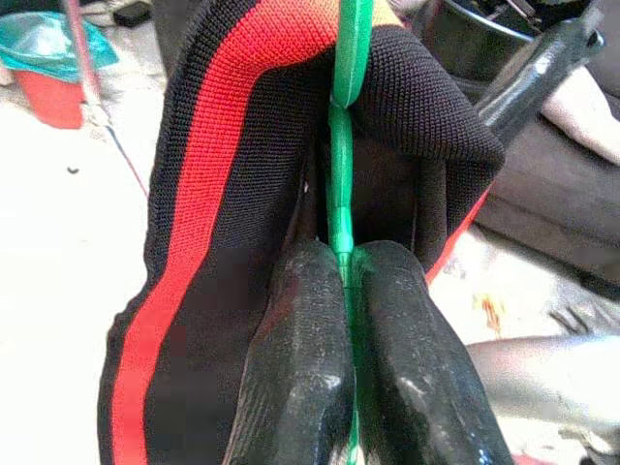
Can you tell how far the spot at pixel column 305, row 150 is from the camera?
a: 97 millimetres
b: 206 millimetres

a

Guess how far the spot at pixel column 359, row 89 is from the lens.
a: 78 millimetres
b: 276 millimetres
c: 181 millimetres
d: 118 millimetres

a

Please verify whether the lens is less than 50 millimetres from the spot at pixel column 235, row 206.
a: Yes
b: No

b

